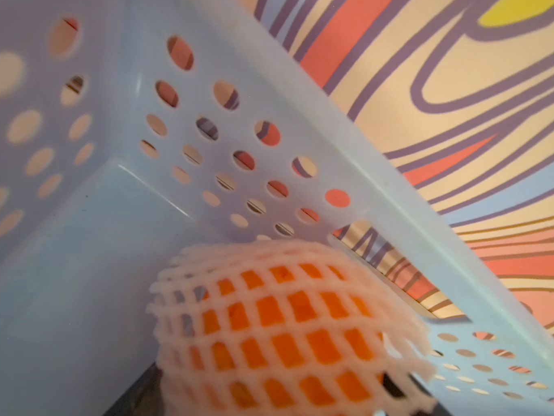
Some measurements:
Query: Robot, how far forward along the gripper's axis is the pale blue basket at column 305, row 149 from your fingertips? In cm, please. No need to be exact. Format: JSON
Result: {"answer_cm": 2}
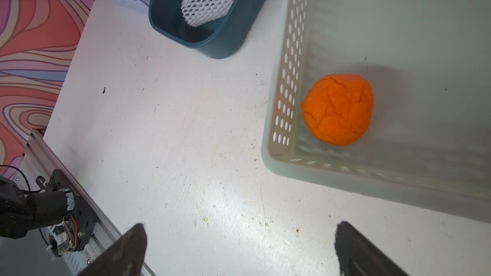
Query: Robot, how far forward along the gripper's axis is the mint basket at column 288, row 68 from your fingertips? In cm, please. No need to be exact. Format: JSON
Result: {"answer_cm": 15}
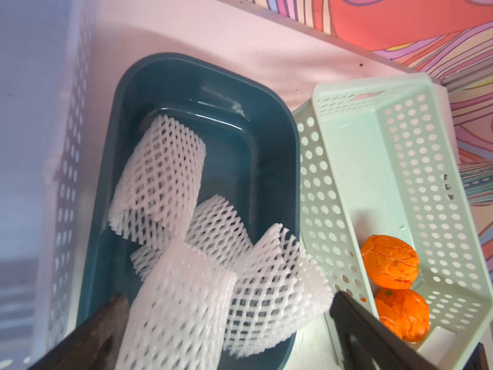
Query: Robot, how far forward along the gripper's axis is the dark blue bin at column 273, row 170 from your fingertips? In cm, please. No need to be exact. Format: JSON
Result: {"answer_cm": 15}
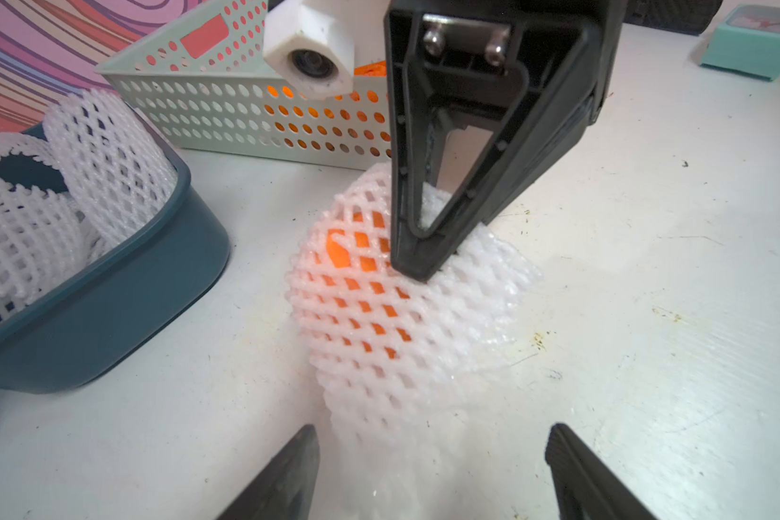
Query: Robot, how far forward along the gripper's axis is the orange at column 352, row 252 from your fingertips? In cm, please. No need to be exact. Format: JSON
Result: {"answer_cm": 4}
